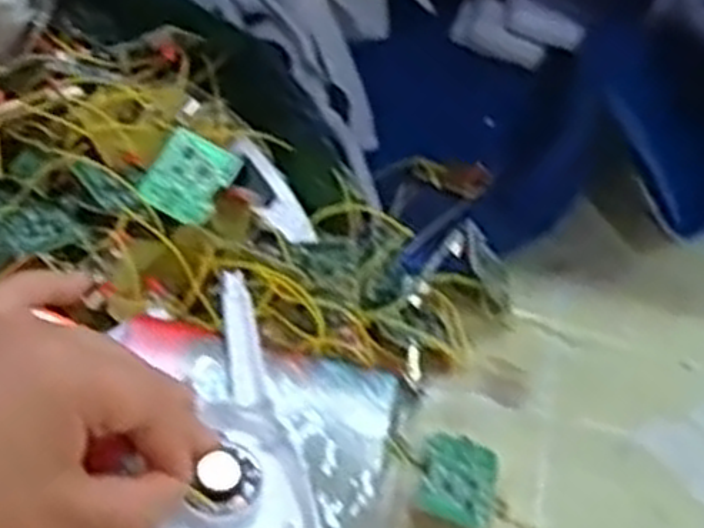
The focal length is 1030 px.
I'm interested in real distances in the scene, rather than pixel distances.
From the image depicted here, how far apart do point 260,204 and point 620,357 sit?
196mm

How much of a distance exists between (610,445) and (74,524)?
0.284 m

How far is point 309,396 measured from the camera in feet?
1.284

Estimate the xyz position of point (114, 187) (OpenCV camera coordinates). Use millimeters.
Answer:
(-110, -35, 469)

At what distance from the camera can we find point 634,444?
1.655 ft

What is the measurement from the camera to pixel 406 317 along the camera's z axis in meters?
0.511

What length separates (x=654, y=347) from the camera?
0.540 m

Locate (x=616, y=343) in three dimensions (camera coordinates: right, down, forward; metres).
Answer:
(0.132, 0.040, 0.537)

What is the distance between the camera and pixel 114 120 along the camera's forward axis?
1.574 ft

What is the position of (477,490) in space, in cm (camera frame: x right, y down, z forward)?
(5.4, 10.0, 46.7)

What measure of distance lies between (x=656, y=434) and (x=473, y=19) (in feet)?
0.884

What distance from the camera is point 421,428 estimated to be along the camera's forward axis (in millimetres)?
488

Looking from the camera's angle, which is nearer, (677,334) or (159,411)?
(159,411)

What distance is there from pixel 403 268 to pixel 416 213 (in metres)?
0.036

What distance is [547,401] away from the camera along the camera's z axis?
1.675ft

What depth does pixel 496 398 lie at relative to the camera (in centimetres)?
50.4

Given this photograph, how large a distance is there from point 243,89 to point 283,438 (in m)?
0.237

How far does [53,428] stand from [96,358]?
28mm

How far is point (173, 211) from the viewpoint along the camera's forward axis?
1.554 ft
